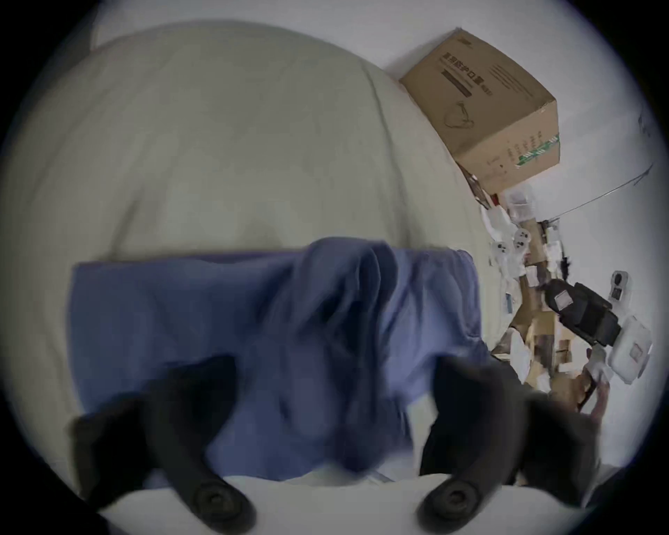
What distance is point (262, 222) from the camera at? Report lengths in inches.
6
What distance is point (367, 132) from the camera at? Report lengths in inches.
10
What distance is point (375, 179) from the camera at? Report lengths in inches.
9
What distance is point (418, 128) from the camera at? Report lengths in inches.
17
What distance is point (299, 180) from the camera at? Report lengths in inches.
7
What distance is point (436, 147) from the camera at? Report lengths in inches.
18
